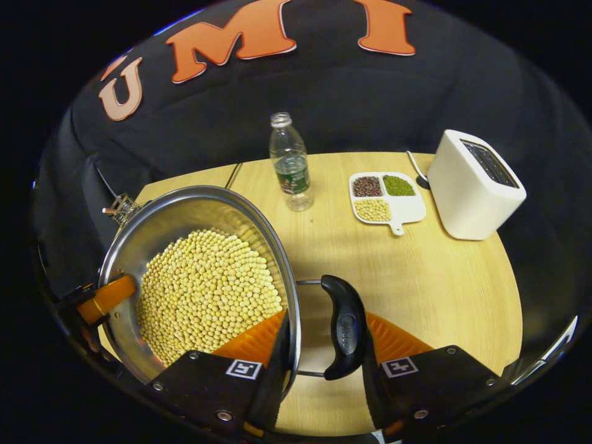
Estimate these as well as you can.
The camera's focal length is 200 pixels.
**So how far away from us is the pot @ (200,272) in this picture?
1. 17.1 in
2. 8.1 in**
2. 8.1 in

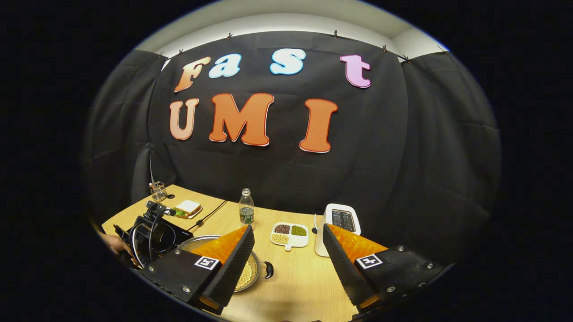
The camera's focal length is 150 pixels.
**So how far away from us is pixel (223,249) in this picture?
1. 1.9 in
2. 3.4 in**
2. 3.4 in

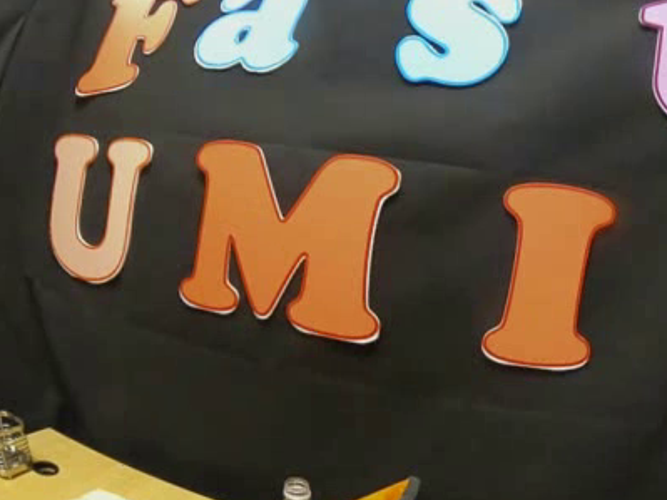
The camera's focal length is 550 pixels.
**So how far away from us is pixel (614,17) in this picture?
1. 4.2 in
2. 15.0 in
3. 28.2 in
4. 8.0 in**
3. 28.2 in

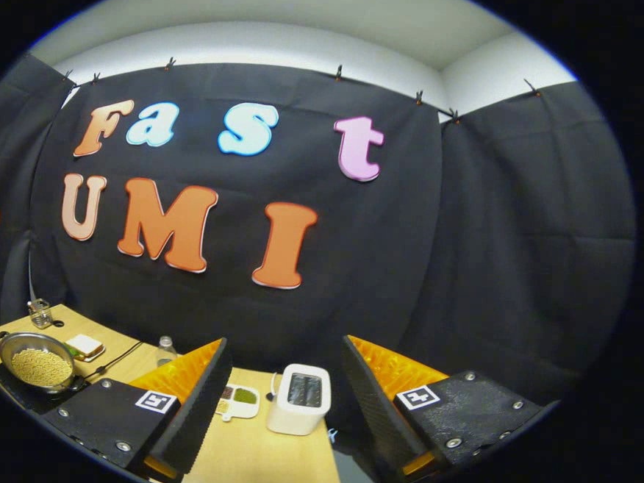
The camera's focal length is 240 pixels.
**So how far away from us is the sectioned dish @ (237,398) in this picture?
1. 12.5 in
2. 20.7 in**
2. 20.7 in

